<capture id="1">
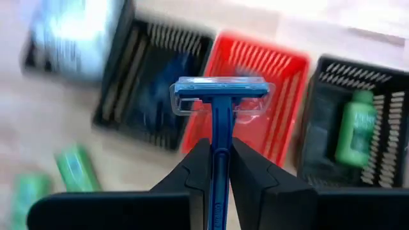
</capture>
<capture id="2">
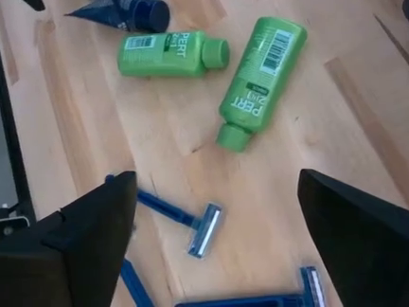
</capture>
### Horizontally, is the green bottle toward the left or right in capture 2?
right

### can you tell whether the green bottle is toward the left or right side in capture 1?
right

